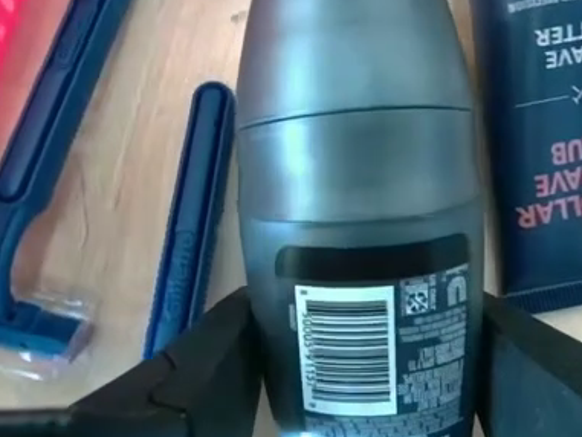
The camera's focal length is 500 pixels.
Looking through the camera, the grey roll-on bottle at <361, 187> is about 7.2 centimetres away.
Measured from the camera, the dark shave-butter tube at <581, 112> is 9.9 centimetres away.
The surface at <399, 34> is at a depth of 7.4 centimetres.
